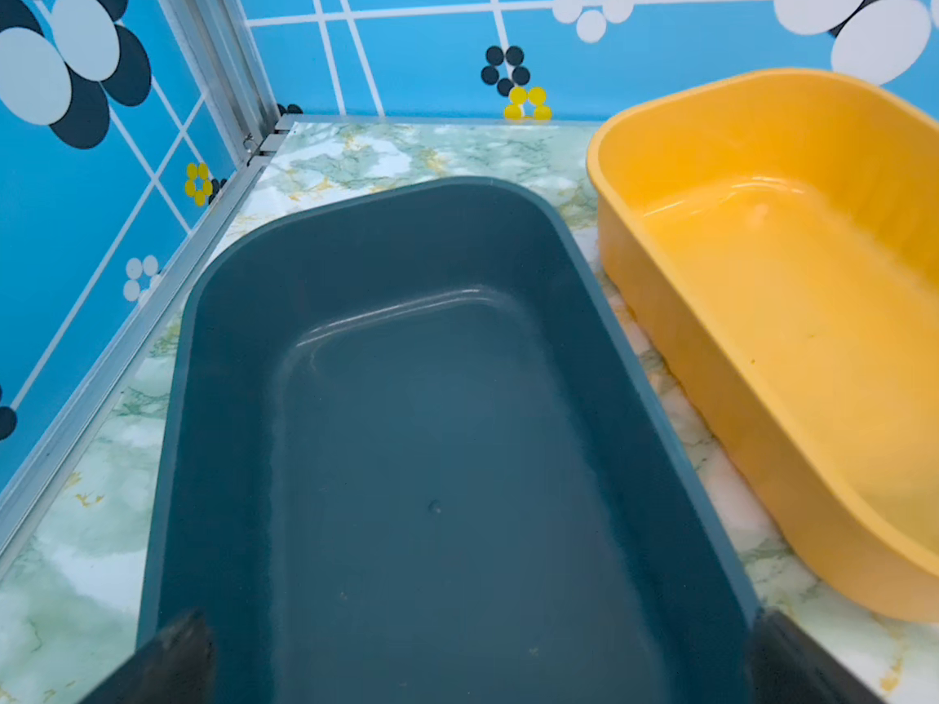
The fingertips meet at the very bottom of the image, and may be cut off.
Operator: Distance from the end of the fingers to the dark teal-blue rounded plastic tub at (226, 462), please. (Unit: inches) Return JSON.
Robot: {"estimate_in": 6.2}
